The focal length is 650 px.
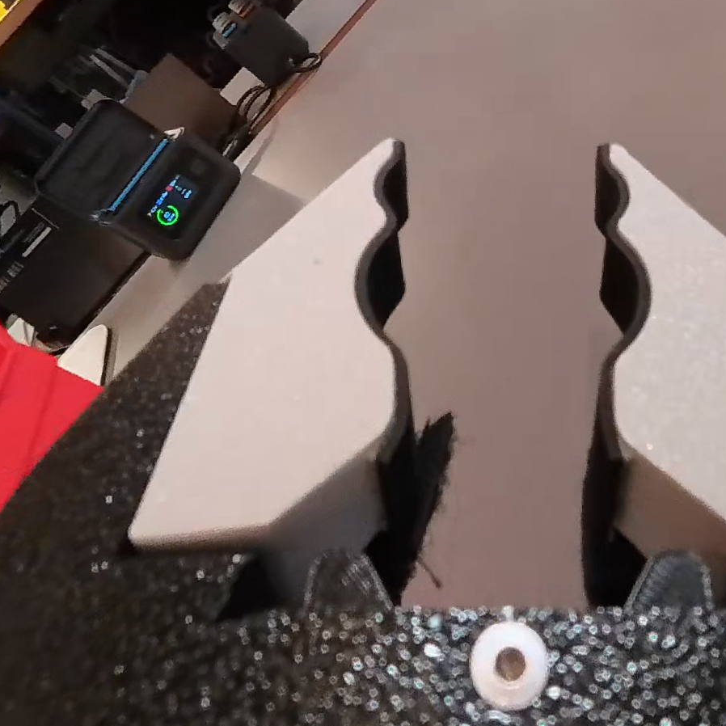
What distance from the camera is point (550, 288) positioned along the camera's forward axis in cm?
20.0

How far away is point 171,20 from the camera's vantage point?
161.9 cm

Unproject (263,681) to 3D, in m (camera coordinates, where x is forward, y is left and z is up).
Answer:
(0.058, 0.006, -0.022)

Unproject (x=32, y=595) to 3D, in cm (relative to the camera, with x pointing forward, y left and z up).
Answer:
(7.1, 2.7, -1.8)

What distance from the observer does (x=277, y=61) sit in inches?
19.23

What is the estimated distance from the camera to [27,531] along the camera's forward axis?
0.249 ft

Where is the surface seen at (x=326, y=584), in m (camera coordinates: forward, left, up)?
(0.066, 0.002, -0.018)

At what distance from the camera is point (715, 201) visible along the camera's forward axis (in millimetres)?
163

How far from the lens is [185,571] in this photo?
0.070 meters

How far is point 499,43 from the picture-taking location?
11.38 inches

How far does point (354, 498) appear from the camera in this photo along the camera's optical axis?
0.247 feet

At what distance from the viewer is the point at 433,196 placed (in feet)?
0.893
